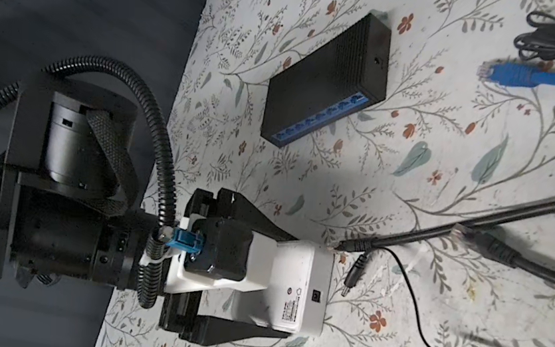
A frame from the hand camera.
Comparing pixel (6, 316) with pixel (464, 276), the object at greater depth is pixel (6, 316).
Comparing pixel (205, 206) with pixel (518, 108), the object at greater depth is pixel (205, 206).
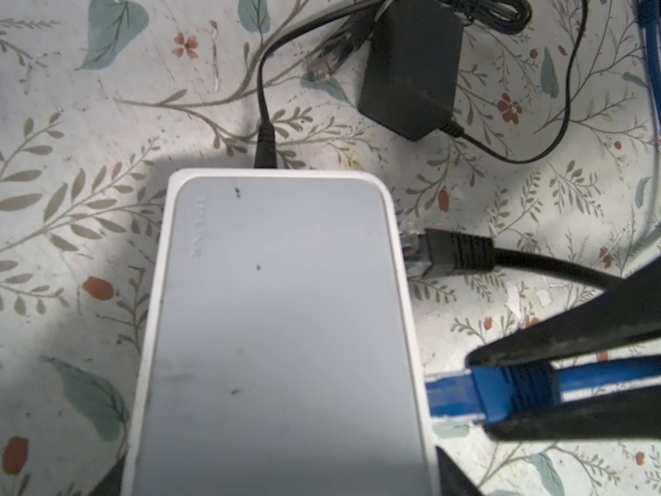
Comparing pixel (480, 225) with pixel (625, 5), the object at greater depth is pixel (625, 5).
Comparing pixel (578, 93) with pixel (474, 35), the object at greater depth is pixel (578, 93).
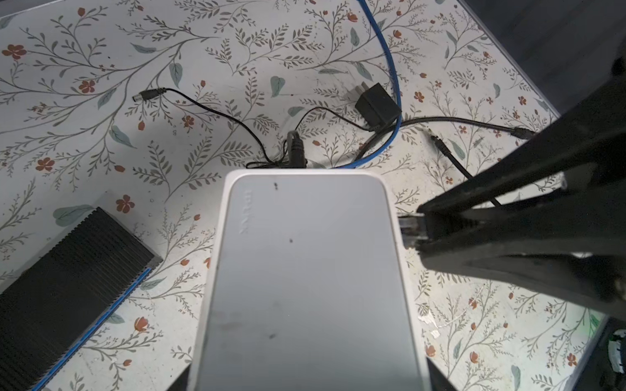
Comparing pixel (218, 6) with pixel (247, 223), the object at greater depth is pixel (218, 6).
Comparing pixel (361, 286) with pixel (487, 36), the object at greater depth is pixel (487, 36).
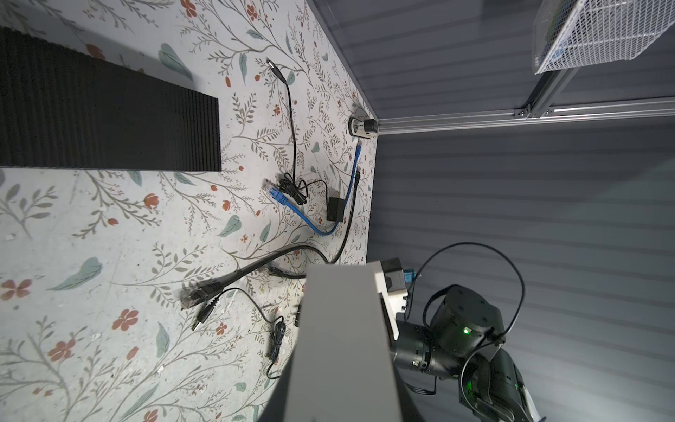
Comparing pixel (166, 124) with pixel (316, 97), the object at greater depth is pixel (316, 97).
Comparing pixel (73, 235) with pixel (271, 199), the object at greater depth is pixel (271, 199).
